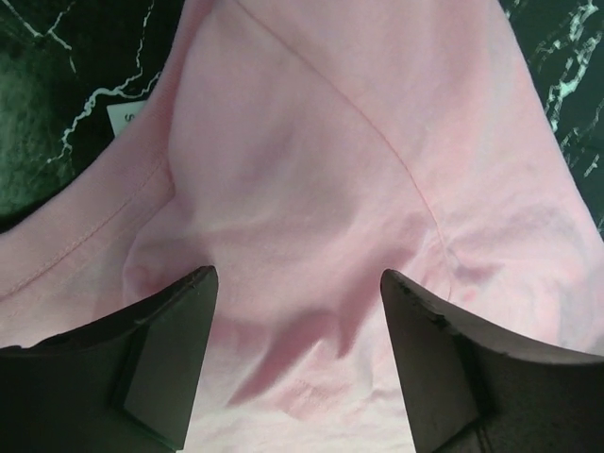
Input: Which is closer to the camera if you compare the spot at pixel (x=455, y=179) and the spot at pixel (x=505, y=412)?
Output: The spot at pixel (x=505, y=412)
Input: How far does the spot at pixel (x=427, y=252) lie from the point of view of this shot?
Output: Around 21.6 centimeters
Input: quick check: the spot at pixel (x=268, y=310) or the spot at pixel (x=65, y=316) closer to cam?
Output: The spot at pixel (x=65, y=316)
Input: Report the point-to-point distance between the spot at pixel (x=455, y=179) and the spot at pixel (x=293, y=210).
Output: Around 9.6 centimeters
